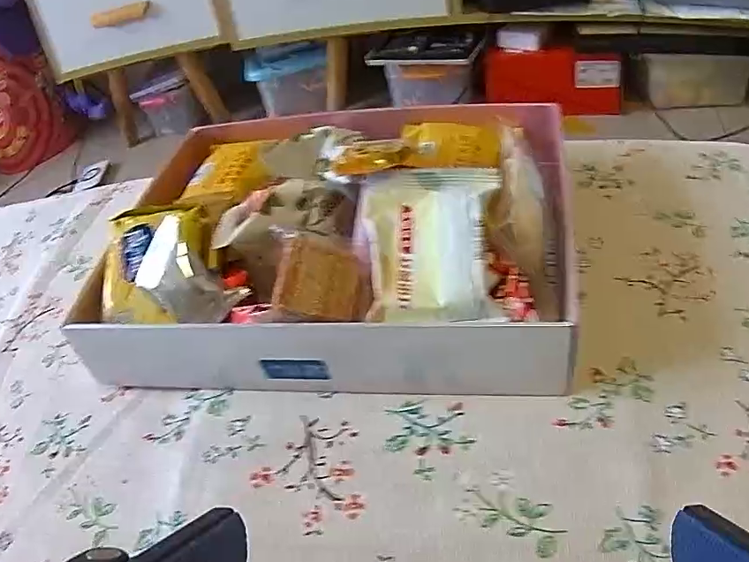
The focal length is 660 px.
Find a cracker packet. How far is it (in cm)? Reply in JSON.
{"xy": [421, 219], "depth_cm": 28.8}
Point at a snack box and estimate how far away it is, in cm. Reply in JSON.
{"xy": [525, 359], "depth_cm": 27.7}
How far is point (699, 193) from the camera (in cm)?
38.8
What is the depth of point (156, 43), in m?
0.986
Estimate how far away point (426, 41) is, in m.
1.018
